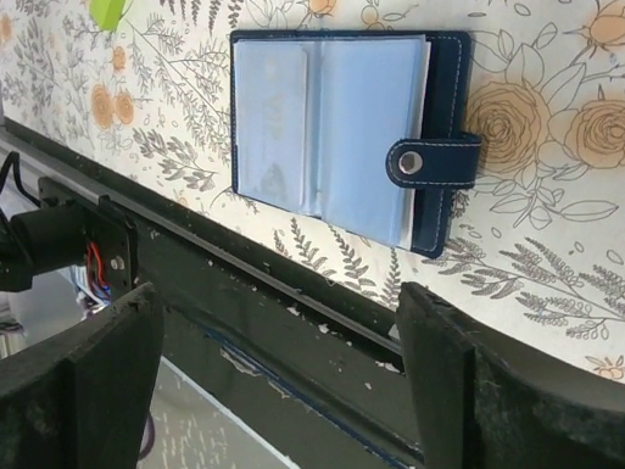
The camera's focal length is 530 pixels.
Only counting the approach direction, the card holder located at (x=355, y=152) is forward of the fingertip plane by 4.5 in.
Seen from the wrist camera, the card holder is offset from the fingertips by 1.4 in to the right.
